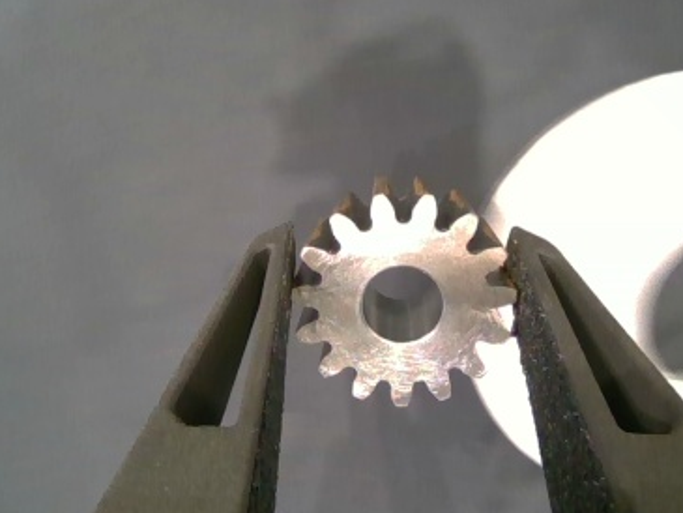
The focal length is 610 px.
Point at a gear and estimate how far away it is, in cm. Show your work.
Location: (405, 337)
Edge pixels: (320, 371), (483, 225)
Span in the image = √((483 - 320)² + (371 - 225)²) = 219 px
True span ≈ 4.3 cm
Depth = focal length × true span / span in the image = 610 × 4.3 / 219 = 12.0 cm
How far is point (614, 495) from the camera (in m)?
0.069
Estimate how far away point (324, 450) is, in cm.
20.3
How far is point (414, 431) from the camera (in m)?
0.200
